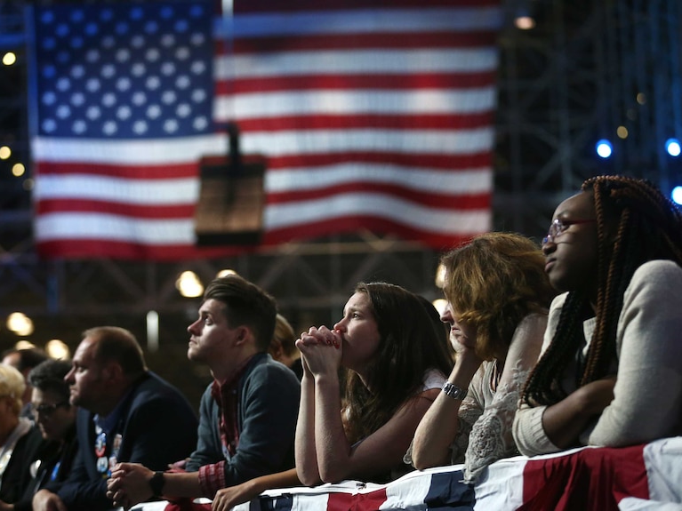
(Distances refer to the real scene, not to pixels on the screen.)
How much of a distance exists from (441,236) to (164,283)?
1205 cm

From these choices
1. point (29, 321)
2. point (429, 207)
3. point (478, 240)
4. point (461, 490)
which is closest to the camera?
point (461, 490)

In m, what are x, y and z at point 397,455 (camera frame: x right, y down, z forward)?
(0.14, 0.50, 6.21)

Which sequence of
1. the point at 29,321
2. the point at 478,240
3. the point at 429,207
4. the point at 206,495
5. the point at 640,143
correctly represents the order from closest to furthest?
the point at 478,240, the point at 206,495, the point at 429,207, the point at 640,143, the point at 29,321

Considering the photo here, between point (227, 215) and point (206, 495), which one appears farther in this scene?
point (227, 215)

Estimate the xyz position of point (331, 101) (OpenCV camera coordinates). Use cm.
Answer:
(-9, -142, 2308)

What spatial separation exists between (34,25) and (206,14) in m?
1.72

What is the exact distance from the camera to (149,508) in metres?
7.55

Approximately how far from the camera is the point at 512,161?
31.9 m

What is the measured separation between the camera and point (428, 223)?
2211 cm

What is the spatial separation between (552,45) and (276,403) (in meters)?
24.8

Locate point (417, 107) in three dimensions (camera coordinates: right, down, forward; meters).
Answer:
(0.69, -1.34, 22.65)

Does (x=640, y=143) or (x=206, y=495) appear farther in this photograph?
(x=640, y=143)

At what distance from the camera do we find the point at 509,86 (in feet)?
103

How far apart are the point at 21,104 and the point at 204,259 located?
3.19m

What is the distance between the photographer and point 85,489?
8487 millimetres

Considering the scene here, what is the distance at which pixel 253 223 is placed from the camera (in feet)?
71.8

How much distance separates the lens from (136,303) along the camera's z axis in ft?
109

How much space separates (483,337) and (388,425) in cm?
82

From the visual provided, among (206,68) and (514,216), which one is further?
(514,216)

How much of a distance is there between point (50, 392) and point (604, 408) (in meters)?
5.64

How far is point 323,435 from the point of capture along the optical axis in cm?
612

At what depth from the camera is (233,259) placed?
32.9m
